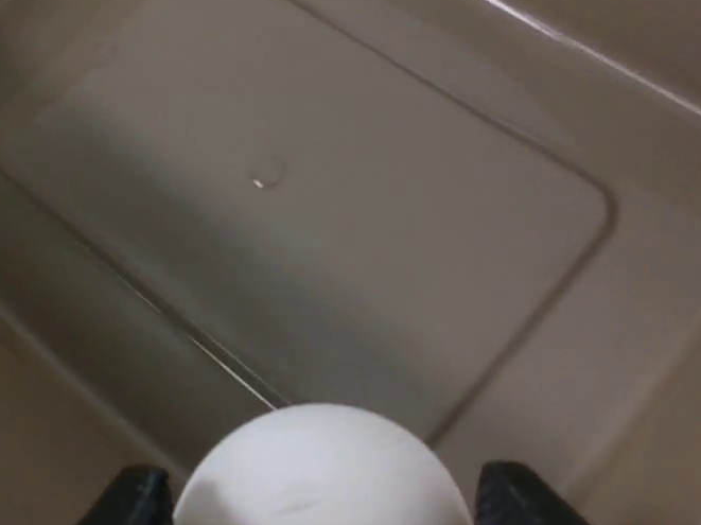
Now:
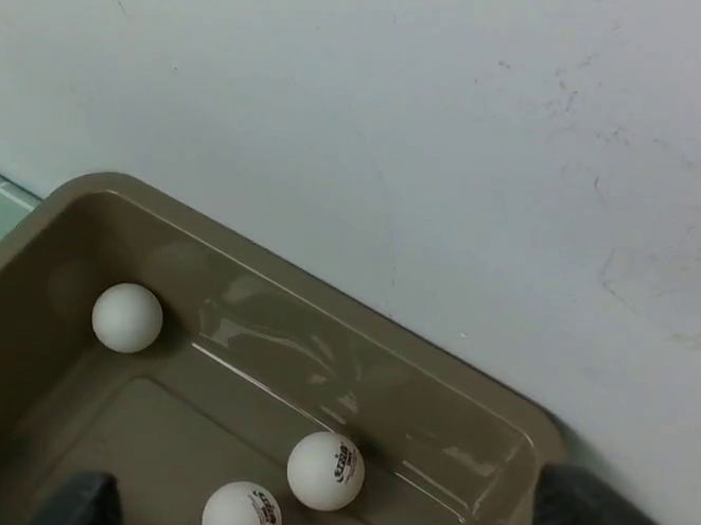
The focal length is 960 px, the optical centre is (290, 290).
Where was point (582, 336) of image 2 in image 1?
out of view
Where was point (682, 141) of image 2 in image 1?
out of view
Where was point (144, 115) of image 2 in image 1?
out of view
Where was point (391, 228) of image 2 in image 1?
out of view
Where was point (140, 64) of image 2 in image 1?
out of view
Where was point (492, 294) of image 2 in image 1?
out of view
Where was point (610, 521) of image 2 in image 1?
on the gripper
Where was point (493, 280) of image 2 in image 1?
out of view
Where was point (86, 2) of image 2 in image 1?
out of view
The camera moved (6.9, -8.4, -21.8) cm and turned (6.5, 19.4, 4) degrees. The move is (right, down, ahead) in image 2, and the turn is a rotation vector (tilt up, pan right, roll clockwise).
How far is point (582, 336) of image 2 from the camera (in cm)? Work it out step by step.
Same point in image 1: out of view, so can't triangulate
Estimated depth ≈ 35.8 cm
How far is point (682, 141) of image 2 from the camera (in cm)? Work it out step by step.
Same point in image 1: out of view, so can't triangulate
Estimated depth ≈ 26.8 cm
